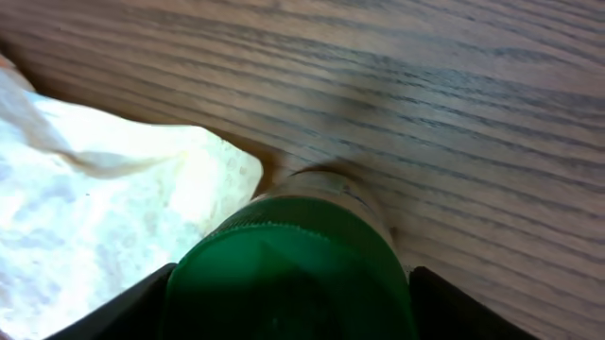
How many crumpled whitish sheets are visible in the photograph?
There is one crumpled whitish sheet visible.

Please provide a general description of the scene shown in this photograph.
A dark green, rounded object is seen close up at the bottom centre, with dark gripper parts on either side of it. It is above a brown surface with a wood-grain pattern. A crumpled, whitish sheet of material lies on the left.

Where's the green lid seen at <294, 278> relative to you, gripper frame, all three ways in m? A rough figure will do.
Left 0.00m, up 0.02m, back 0.02m.

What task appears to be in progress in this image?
Gripping or handling an object

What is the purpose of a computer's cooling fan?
To prevent components from overheating

